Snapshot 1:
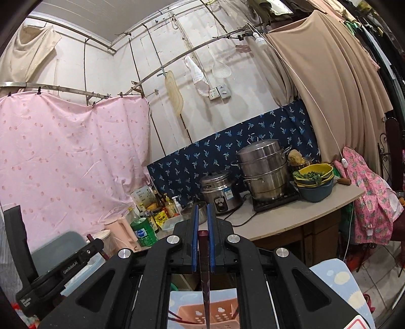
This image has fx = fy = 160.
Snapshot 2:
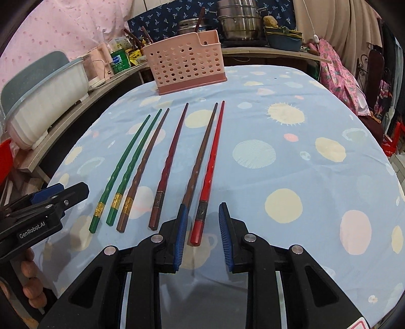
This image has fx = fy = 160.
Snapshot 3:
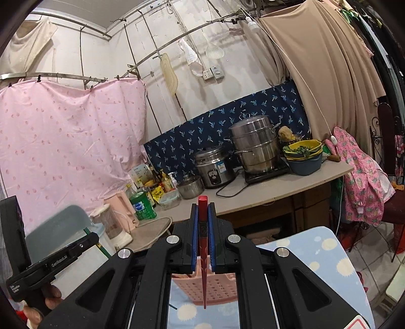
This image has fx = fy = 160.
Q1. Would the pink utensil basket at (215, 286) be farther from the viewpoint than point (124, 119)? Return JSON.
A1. {"estimate": false}

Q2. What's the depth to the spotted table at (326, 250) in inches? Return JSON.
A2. {"estimate_in": 11.9}

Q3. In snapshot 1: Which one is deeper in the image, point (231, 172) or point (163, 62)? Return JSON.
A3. {"estimate": "point (163, 62)"}

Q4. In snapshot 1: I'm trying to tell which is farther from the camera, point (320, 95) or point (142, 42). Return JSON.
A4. {"estimate": "point (142, 42)"}

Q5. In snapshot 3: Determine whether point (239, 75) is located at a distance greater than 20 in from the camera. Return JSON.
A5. {"estimate": true}

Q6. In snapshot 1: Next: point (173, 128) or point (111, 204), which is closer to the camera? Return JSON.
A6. {"estimate": "point (111, 204)"}

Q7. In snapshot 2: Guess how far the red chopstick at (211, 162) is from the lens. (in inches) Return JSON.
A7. {"estimate_in": 6.8}

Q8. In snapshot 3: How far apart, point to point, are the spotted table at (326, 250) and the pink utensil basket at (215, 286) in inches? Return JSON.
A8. {"estimate_in": 13.1}

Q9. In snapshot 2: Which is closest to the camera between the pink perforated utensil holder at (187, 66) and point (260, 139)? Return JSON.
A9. {"estimate": "point (260, 139)"}

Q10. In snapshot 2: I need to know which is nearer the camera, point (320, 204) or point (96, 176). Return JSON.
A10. {"estimate": "point (320, 204)"}

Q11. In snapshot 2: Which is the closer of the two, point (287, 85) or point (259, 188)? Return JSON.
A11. {"estimate": "point (259, 188)"}

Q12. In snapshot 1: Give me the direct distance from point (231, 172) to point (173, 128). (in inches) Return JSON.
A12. {"estimate_in": 27.5}

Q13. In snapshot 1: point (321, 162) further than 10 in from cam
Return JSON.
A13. {"estimate": true}

